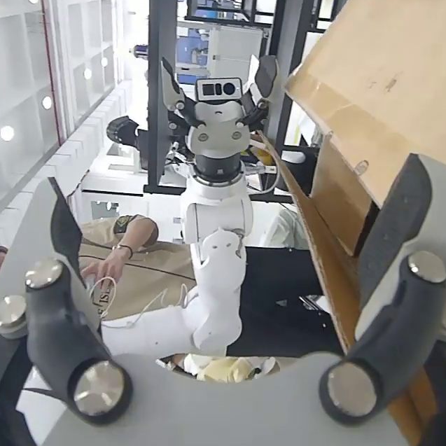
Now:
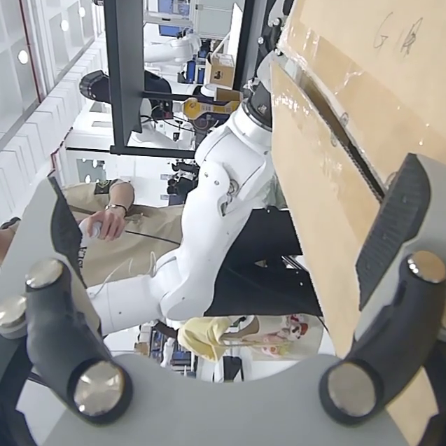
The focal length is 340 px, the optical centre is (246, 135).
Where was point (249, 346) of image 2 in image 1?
hidden
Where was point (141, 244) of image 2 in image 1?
[163, 279]
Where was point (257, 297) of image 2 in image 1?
[280, 338]
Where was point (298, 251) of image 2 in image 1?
[319, 292]
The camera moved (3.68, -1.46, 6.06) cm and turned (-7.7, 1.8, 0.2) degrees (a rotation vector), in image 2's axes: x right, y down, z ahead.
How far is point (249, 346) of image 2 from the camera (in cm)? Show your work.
Match in image 1: hidden, so can't triangulate
Depth by eye: about 123.3 cm
